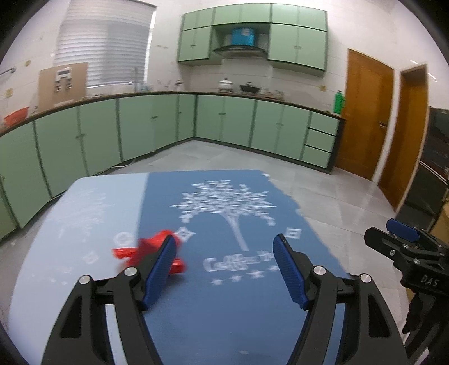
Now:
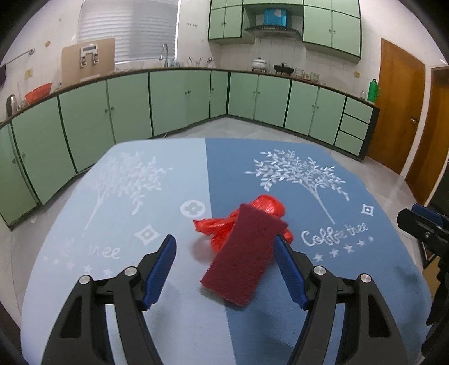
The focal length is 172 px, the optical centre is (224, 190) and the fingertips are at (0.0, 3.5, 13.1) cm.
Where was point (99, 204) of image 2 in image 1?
[61, 233]
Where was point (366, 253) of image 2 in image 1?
[276, 278]
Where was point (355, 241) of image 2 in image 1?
[266, 266]
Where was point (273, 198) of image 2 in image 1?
[173, 233]
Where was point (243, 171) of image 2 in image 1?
[169, 204]
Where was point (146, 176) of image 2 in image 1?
[95, 211]
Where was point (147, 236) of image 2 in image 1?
[90, 259]
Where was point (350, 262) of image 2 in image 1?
[253, 287]
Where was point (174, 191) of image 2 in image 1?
[112, 225]
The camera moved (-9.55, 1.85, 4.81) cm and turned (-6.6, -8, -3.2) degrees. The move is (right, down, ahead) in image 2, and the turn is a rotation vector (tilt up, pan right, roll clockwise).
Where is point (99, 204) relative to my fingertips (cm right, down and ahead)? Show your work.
Same point in image 1: (61, 233)
Lens distortion: too large to triangulate
Depth ≈ 21.0 cm
Right of the camera ≈ -19.0 cm
Down from the camera ≈ 2.0 cm
Offset = (right, down, depth) - fingertips = (-19.0, 2.0, 21.0) - (0.0, 3.5, 13.1) = (-19.0, -1.5, 7.9) cm
Between the fingers? no
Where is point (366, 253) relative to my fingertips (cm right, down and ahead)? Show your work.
Same point in image 1: (276, 278)
Lens distortion: too large to triangulate
Depth ≈ 16.2 cm
Right of the camera ≈ 19.2 cm
Down from the camera ≈ 8.5 cm
Offset = (right, down, depth) - fingertips = (19.2, 8.5, 16.2) - (0.0, 3.5, 13.1) = (19.2, 5.0, 3.1) cm
Between the fingers? no
